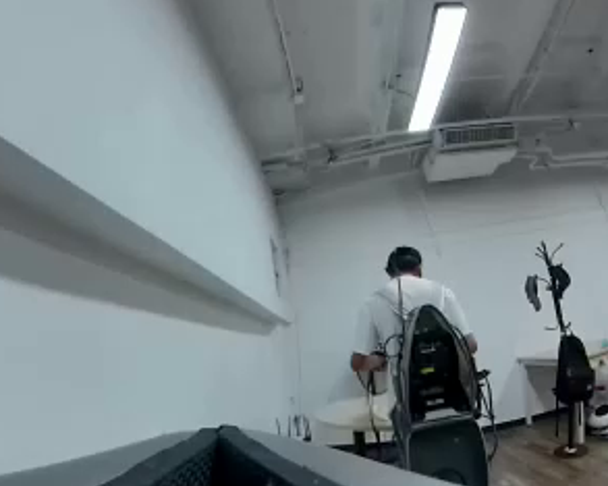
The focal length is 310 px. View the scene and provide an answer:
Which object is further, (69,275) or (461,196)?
(461,196)

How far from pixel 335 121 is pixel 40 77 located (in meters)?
2.910

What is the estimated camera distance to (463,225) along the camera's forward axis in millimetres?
3685

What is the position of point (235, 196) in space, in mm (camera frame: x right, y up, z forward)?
(-384, 274, 1777)

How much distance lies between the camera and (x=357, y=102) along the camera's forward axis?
2.863 metres

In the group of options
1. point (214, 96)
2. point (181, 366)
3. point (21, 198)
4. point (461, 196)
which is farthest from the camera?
point (461, 196)

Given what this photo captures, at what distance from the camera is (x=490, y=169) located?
360.2 centimetres

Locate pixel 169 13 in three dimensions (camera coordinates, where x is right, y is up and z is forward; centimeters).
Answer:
(-53.0, 105.1, 116.6)

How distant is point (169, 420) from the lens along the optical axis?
872mm

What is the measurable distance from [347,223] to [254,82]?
203.0cm

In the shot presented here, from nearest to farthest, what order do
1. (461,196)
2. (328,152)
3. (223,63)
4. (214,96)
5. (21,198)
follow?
(21,198) → (214,96) → (223,63) → (328,152) → (461,196)

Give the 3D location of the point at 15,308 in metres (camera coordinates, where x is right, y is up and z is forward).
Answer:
(-0.517, -0.112, 0.404)

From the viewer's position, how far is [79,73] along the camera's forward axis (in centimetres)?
49.5

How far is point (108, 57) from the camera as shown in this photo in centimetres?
61.9

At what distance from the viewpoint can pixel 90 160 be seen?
496 mm

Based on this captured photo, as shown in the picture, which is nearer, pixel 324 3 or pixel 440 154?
pixel 324 3

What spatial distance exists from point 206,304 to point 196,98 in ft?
3.181

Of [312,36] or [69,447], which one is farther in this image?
[312,36]

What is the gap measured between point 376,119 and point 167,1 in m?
2.301

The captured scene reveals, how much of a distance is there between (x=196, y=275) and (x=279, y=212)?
2.904 m

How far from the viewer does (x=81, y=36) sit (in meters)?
0.514

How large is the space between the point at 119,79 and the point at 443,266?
141.50 inches

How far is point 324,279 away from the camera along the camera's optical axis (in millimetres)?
3650
